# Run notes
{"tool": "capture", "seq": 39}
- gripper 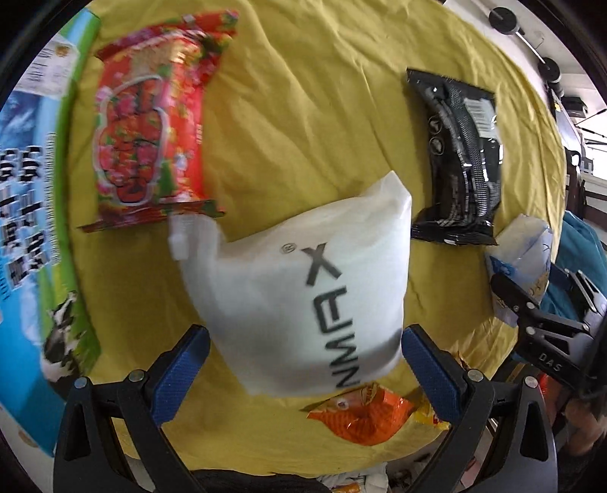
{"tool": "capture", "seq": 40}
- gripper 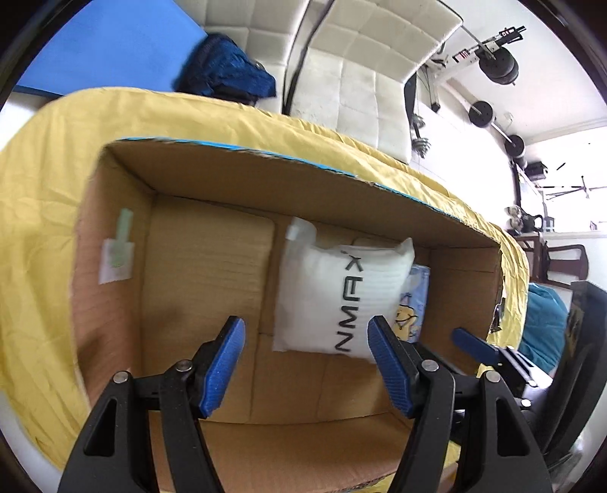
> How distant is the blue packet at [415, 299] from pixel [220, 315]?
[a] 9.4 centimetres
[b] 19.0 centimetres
[b]
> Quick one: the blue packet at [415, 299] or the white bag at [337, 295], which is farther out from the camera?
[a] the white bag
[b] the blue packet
[b]
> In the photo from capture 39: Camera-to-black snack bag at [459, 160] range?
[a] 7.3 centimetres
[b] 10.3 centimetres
[b]
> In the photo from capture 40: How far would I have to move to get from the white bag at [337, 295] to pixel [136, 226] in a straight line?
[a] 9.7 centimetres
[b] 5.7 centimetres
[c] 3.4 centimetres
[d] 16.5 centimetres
[d]
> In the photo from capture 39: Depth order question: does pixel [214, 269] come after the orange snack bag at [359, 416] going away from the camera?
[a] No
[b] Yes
[a]
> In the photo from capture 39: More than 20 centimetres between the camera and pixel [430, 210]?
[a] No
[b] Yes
[a]
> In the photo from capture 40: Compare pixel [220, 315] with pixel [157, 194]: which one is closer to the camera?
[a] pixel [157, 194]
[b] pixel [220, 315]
[a]
